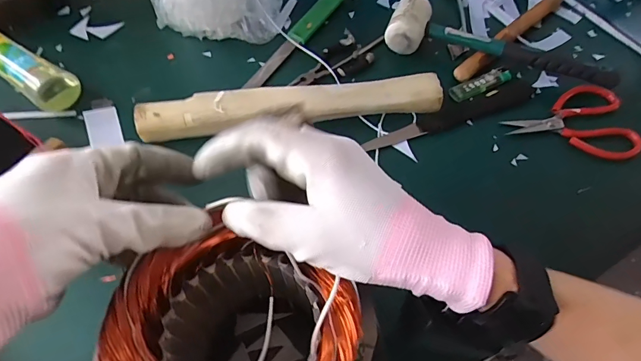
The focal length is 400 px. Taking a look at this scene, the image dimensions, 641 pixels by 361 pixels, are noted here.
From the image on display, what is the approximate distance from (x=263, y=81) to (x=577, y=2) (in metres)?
0.479

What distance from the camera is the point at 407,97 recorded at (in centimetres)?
45.8

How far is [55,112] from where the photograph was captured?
474 millimetres

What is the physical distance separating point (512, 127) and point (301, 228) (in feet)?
1.188

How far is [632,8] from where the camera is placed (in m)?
0.561

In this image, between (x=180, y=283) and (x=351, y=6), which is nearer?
(x=180, y=283)

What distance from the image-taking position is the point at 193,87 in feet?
1.689

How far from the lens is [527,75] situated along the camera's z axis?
19.56 inches

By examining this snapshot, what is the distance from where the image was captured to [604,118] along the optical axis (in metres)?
0.480

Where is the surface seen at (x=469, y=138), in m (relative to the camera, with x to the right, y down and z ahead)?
(0.177, -0.049, 0.461)

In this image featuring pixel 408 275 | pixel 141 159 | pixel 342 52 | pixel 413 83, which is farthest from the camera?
pixel 342 52

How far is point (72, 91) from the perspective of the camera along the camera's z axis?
476 mm

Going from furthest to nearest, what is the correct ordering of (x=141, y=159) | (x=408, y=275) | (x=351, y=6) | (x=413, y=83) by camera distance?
(x=351, y=6) → (x=413, y=83) → (x=141, y=159) → (x=408, y=275)

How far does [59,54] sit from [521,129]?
0.570 m

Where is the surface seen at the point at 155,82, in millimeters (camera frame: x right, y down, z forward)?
(-197, -117, 511)

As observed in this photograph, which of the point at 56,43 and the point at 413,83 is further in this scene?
the point at 56,43

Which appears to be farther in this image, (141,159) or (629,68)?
(629,68)

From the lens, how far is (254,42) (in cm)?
53.8

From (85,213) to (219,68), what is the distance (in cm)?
37.3

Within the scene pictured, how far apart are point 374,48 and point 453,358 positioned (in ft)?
1.297

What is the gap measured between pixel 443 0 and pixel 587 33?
0.205 meters

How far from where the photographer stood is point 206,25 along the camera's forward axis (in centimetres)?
53.3

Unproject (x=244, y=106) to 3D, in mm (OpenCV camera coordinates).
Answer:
(-79, -78, 439)
